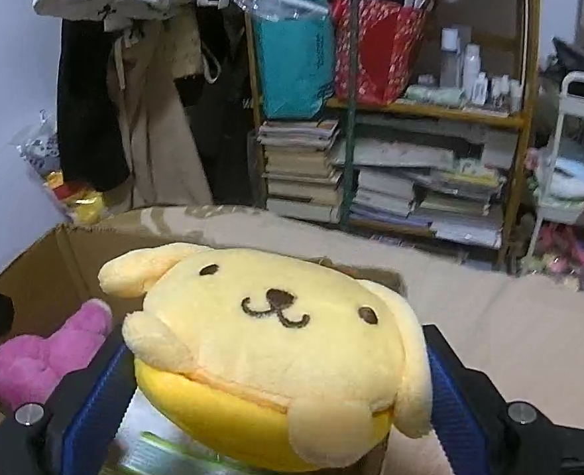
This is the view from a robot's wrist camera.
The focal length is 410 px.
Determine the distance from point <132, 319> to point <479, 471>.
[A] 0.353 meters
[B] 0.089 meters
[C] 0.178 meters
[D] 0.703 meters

[B]

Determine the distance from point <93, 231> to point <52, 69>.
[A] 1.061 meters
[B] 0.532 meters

[A]

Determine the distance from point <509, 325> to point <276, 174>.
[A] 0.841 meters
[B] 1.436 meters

[A]

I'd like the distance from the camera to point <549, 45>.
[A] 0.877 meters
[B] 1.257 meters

[A]

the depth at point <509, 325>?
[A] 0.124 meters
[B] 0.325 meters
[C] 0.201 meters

[B]

